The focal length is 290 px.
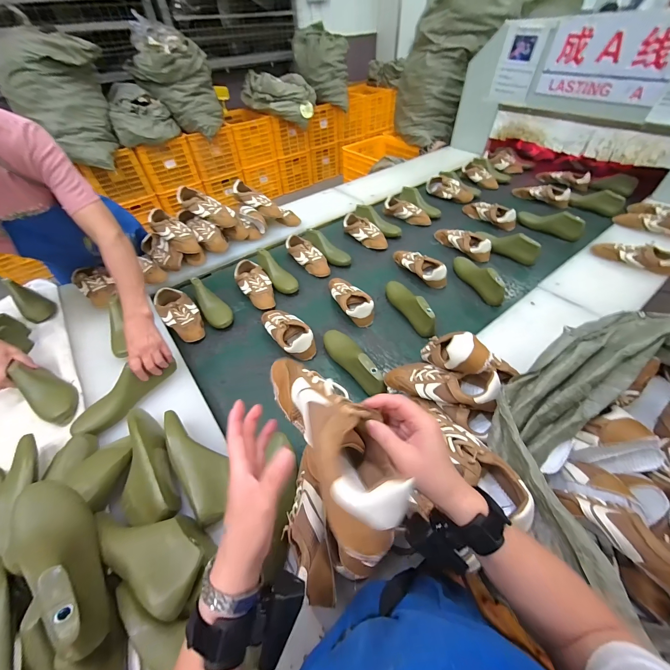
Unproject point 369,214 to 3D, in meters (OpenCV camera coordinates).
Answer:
(0.151, -0.536, 1.276)

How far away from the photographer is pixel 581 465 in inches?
22.49

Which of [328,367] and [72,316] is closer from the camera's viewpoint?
[328,367]

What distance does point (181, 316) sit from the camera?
36.06 inches

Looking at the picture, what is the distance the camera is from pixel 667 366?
1.784 feet

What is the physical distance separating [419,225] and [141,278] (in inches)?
44.00

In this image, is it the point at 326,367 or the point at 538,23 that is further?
the point at 538,23

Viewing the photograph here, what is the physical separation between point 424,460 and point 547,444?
0.375m

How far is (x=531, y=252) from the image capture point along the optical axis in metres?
1.047

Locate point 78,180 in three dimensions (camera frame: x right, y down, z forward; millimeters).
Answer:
(-622, -374, 698)

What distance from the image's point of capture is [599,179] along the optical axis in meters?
1.533

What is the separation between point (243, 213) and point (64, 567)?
1.174 m

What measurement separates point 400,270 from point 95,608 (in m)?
1.072

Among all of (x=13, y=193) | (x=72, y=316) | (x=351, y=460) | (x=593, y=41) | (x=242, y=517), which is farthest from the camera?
(x=593, y=41)

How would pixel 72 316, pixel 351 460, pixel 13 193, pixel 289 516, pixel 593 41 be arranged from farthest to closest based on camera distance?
pixel 593 41
pixel 72 316
pixel 13 193
pixel 289 516
pixel 351 460

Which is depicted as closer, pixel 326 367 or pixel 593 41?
pixel 326 367

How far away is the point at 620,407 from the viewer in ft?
1.822

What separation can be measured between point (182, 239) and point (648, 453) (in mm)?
1394

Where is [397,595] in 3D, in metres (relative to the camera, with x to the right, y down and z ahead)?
(0.081, 0.337, 0.372)

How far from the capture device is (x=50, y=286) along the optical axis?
3.397ft

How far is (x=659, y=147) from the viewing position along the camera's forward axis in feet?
4.277

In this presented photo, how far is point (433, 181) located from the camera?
1.482 metres

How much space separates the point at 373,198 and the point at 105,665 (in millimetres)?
1599
